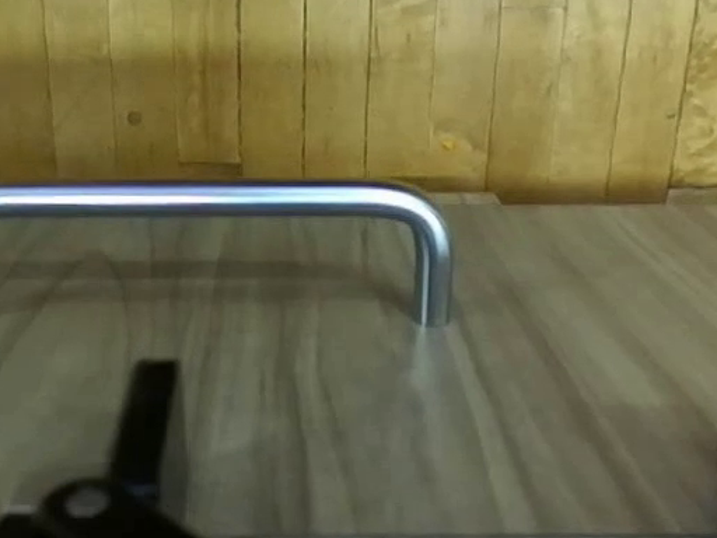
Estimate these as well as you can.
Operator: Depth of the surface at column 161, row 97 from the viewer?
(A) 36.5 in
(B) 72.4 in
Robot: A
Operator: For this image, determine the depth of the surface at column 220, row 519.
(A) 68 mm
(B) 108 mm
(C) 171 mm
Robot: C
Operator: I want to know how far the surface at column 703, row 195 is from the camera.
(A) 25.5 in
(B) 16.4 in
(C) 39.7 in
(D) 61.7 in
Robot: C
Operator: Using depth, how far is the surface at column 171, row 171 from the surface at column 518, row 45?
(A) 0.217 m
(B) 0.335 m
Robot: B
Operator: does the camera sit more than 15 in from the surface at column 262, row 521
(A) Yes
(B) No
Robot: B
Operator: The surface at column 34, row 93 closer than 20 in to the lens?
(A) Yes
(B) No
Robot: B
